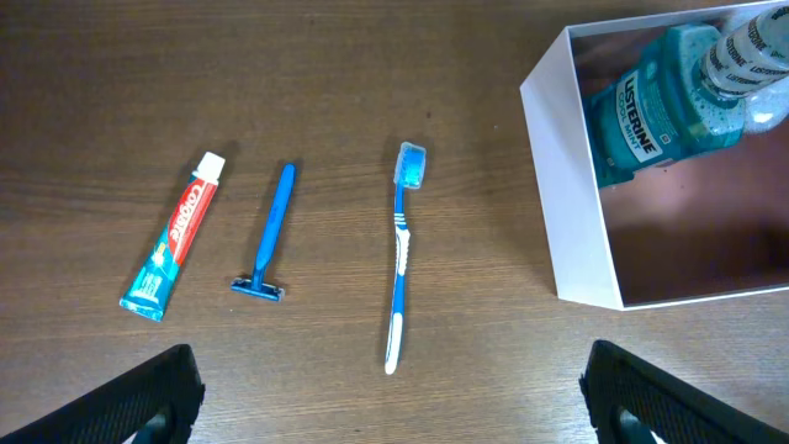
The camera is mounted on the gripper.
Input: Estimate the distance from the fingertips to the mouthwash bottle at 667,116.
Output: Roughly 9.0 inches
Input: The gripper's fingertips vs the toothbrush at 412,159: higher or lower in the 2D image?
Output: Lower
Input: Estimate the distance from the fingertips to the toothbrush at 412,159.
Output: Roughly 10.0 inches
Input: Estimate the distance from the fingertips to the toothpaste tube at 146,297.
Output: Roughly 11.8 inches
